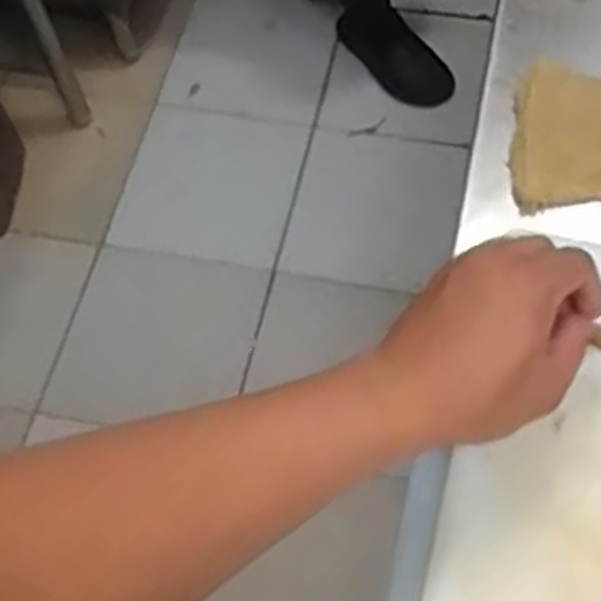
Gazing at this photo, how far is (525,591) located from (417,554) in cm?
6.3

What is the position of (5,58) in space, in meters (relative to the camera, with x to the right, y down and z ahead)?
(-0.466, -0.385, 1.603)

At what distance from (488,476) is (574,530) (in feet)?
0.188

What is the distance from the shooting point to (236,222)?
179.2 cm

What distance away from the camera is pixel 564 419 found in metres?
0.606

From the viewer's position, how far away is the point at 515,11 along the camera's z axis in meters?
0.802

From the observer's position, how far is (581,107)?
2.395 ft

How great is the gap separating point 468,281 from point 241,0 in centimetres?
150.5

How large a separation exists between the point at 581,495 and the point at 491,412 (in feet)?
0.353

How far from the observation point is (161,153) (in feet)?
6.047

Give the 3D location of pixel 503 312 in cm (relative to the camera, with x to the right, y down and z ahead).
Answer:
(10.4, 0.6, 50.9)

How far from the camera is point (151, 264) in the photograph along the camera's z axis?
1769mm

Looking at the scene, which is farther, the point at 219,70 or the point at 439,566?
the point at 219,70

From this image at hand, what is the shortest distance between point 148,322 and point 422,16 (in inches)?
29.35

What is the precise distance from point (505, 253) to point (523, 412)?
0.085 meters

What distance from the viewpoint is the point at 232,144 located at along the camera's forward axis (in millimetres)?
1842

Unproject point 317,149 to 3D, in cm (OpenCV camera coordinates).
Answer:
(3.1, -27.7, 182.6)

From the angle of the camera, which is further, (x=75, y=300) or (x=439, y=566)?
(x=75, y=300)

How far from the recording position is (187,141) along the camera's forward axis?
184.9 centimetres

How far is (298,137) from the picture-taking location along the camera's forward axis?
1.835m

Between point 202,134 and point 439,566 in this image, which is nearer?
point 439,566
